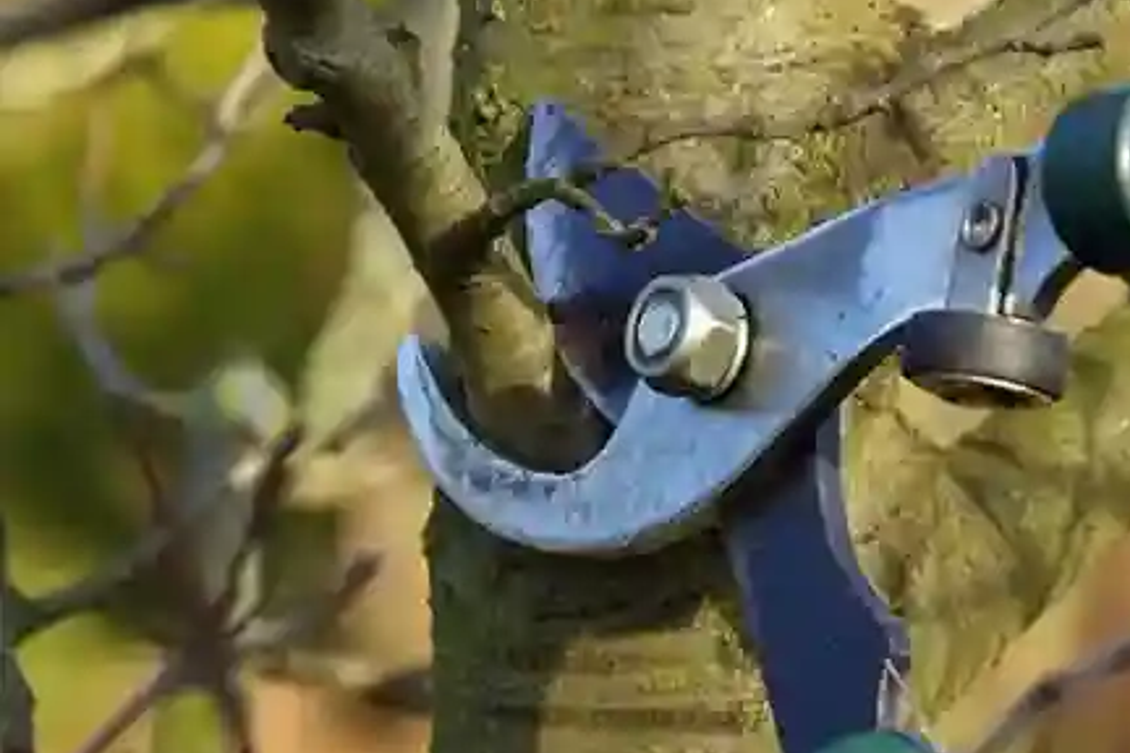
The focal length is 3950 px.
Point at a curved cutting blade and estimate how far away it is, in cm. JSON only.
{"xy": [602, 262], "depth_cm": 80.8}
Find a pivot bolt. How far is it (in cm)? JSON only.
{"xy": [689, 335], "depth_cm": 76.0}
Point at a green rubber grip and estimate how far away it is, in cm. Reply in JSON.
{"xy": [1105, 184], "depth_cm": 66.3}
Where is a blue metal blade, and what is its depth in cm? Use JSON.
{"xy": [772, 521], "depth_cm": 76.8}
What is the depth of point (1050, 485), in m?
0.948
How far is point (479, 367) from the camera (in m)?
0.818
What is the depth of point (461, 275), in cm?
79.9
